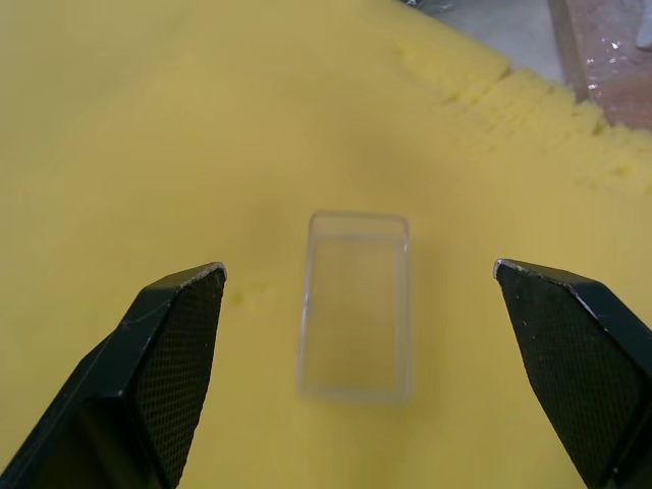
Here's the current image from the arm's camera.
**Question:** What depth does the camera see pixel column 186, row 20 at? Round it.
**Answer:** roughly 8 inches

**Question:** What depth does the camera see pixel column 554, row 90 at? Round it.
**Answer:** roughly 7 inches

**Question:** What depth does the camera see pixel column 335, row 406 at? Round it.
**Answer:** roughly 4 inches

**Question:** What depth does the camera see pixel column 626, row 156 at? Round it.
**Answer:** roughly 6 inches

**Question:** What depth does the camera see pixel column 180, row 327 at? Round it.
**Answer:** roughly 3 inches

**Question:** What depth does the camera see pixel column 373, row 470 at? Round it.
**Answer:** roughly 4 inches

